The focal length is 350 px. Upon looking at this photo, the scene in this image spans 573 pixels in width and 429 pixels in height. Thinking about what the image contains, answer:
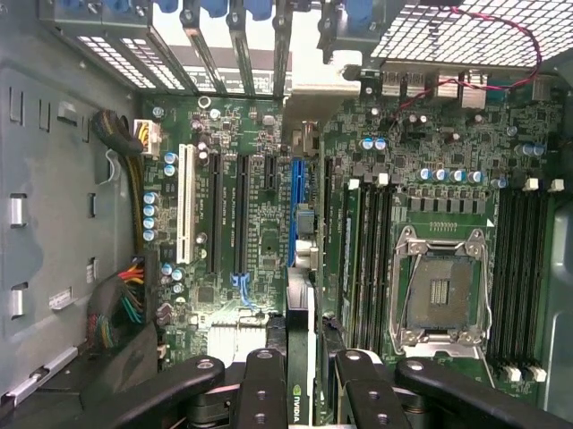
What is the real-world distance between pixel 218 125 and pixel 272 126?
41mm

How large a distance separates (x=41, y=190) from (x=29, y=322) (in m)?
0.059

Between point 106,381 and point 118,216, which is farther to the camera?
point 118,216

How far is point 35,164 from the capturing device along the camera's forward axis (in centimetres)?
15.5

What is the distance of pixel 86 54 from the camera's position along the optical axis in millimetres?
183

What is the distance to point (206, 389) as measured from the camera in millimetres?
91

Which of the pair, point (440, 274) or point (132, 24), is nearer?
point (132, 24)

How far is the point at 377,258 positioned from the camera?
0.273 m

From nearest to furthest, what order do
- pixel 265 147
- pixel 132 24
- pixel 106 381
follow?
pixel 132 24 → pixel 106 381 → pixel 265 147

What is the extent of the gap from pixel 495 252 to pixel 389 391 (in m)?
0.241

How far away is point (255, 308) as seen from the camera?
27.3cm

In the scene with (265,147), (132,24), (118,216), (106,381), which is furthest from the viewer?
(265,147)

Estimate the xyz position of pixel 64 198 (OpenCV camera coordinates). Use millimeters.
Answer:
(-113, -10, 179)

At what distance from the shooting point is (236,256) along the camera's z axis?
10.55 inches

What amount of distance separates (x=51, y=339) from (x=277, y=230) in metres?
0.155

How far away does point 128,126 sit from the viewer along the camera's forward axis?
250mm

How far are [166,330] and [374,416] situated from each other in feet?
0.758

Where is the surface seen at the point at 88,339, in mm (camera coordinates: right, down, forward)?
(-113, 69, 200)

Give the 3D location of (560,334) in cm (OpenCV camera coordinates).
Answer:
(21.4, 9.1, 27.2)

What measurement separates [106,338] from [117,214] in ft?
0.271

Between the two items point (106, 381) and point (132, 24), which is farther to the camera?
point (106, 381)

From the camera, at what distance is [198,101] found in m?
0.260

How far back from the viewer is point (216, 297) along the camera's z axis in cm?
27.1
